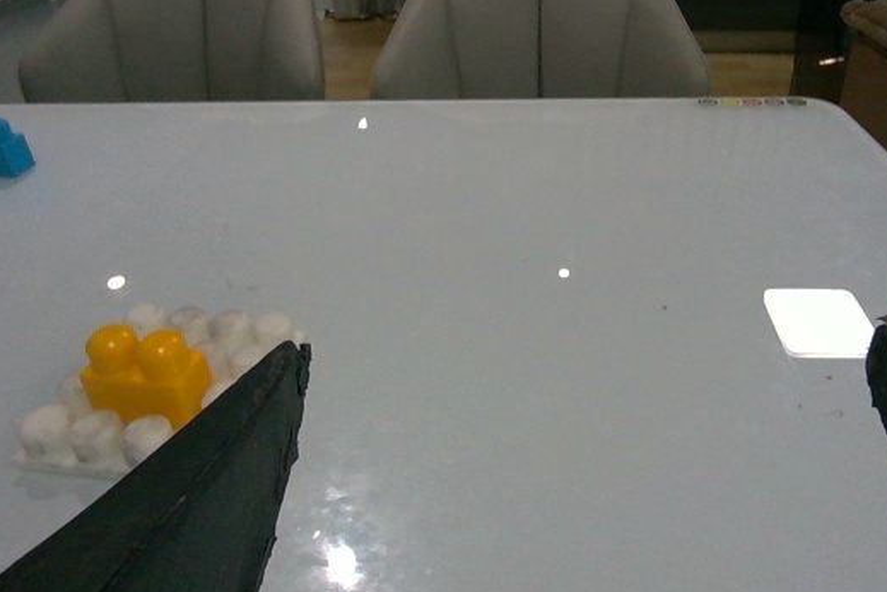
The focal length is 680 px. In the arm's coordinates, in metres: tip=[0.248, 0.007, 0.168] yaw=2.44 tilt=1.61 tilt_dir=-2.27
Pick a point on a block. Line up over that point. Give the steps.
Block: pixel (146, 373)
Where the gripper would land: below the picture
Offset right in the picture ≈ -0.220 m
Offset up in the picture ≈ 0.216 m
Picture right, in the arm's axes = (cos(yaw), sin(yaw)) = (cos(2.44), sin(2.44)) = (-0.764, 0.645)
Picture up, in the arm's axes = (-sin(yaw), cos(yaw)) = (-0.645, -0.764)
Move = offset right × picture right + offset up × picture up = -0.220 × (-0.764, 0.645) + 0.216 × (-0.645, -0.764) = (0.029, -0.307) m
New position = tip + move = (0.248, 0.007) + (0.029, -0.307) = (0.277, -0.300) m
Distance to move = √(0.029² + (-0.307)²) = 0.308 m
Lined up before moving (within 0.02 m)? 0.308 ≥ 0.02, so no
